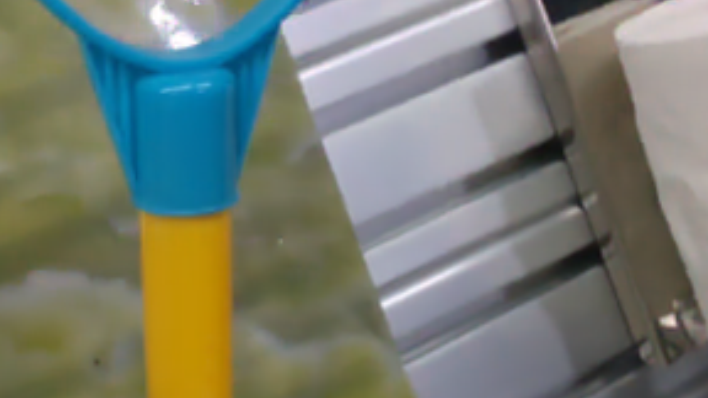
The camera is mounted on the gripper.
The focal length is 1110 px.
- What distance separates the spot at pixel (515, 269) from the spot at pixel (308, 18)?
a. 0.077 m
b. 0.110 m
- b
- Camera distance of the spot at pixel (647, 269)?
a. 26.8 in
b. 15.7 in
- b
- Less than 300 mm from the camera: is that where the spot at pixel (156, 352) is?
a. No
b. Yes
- b
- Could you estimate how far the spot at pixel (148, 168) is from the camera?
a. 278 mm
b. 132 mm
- b
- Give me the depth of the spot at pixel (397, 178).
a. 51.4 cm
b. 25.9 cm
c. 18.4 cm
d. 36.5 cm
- d
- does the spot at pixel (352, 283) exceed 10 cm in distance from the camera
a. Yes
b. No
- a
